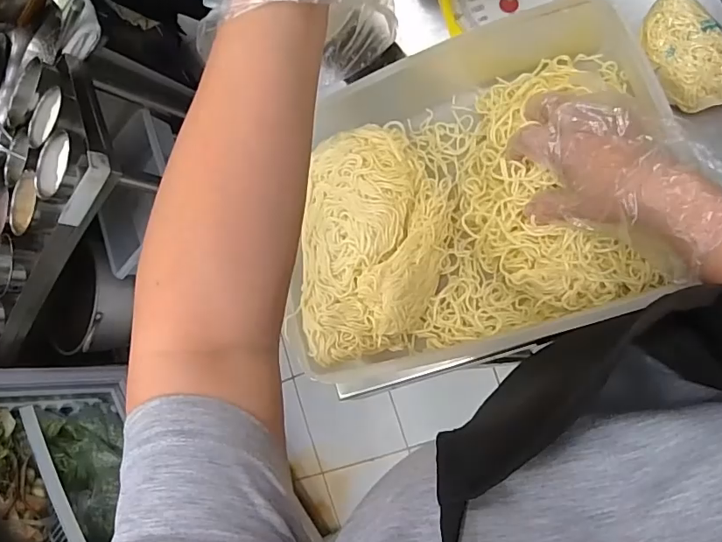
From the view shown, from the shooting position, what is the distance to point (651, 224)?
289 mm

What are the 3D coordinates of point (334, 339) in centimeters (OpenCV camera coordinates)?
(-2.2, 5.7, 44.5)

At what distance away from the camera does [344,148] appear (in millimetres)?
450

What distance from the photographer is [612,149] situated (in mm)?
317

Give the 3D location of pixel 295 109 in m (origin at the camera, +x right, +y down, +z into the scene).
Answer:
(-0.032, -0.077, 0.249)

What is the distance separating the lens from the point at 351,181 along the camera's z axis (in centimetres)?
44.5

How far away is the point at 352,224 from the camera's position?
1.452 ft

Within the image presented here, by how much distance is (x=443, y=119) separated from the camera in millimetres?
504

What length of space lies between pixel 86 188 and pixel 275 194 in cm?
74.8

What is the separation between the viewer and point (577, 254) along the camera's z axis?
1.223ft

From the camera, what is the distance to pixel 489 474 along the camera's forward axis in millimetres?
181

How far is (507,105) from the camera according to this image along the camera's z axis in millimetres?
439

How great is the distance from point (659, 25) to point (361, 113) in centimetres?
28.9

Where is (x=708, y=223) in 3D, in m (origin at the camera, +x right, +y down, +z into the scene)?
(0.195, -0.033, 0.259)

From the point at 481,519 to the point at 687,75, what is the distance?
365 mm
